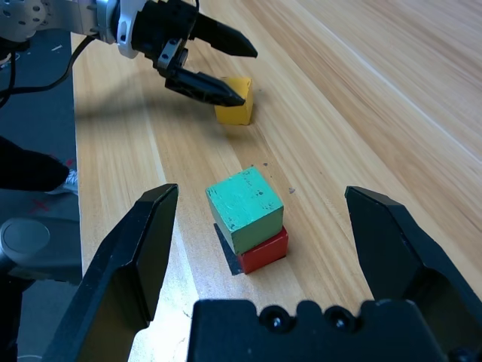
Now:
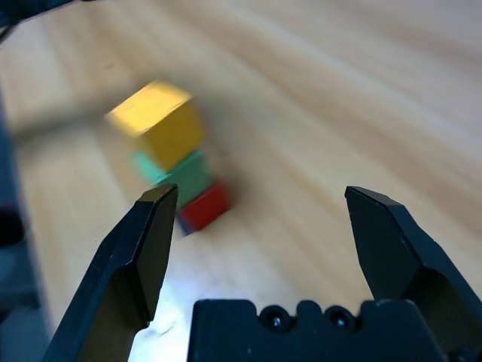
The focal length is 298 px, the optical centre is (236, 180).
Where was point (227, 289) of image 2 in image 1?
hidden
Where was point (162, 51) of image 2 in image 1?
hidden
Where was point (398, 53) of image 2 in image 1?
out of view
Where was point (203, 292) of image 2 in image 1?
hidden
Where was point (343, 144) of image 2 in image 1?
[427, 212]
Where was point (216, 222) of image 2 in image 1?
[272, 265]
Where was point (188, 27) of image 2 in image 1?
[274, 31]
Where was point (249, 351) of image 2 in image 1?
on the gripper
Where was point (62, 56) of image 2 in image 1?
hidden
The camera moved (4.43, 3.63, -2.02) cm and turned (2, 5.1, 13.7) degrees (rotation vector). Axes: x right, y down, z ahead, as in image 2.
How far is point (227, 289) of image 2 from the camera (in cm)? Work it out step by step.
In image 1: hidden, so can't triangulate
Depth by eye: about 23.3 cm
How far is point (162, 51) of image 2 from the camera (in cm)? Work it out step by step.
In image 1: hidden, so can't triangulate
Depth by eye: about 47.4 cm
